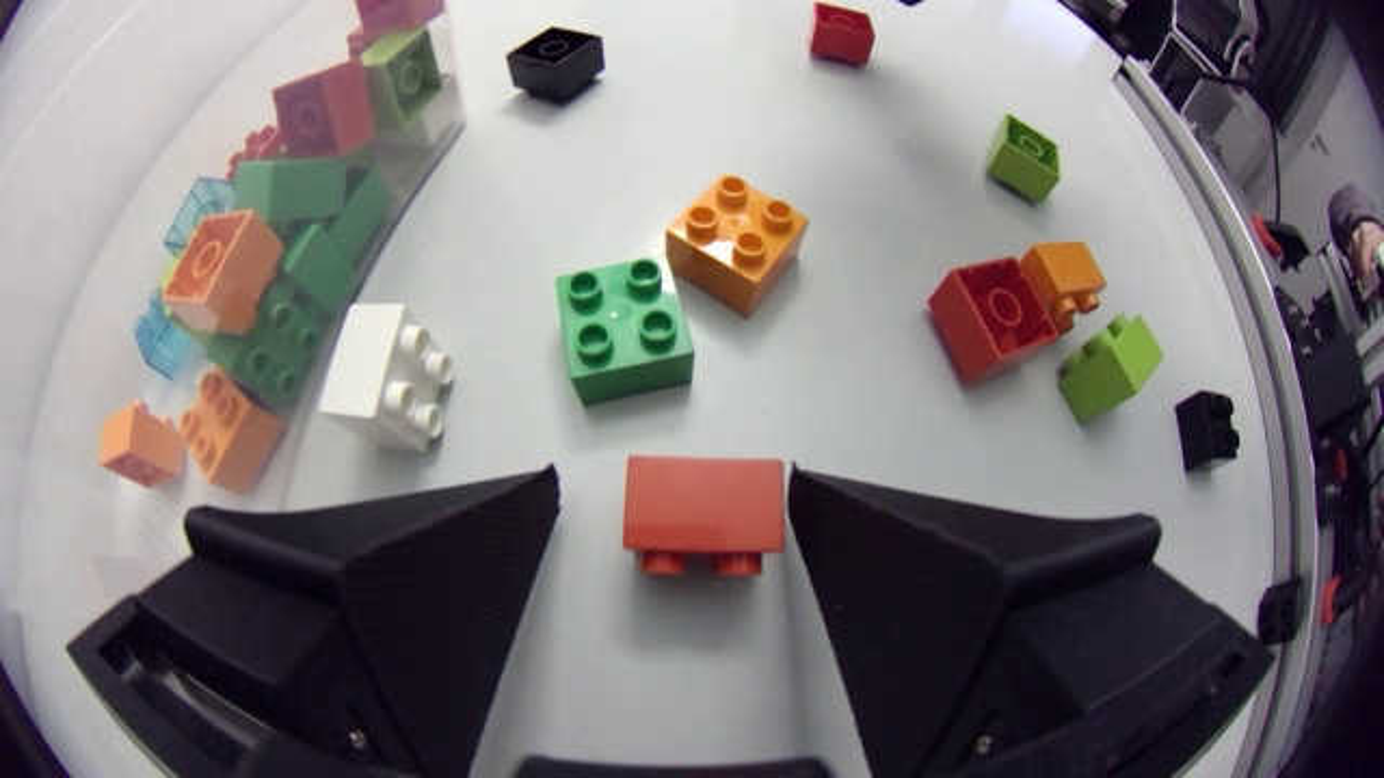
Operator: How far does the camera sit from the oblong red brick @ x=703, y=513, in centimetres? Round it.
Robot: 9 cm
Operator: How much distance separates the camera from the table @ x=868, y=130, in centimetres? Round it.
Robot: 19 cm
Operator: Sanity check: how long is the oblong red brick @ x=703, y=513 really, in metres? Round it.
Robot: 0.03 m
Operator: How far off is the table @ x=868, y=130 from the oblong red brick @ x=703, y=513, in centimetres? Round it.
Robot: 18 cm
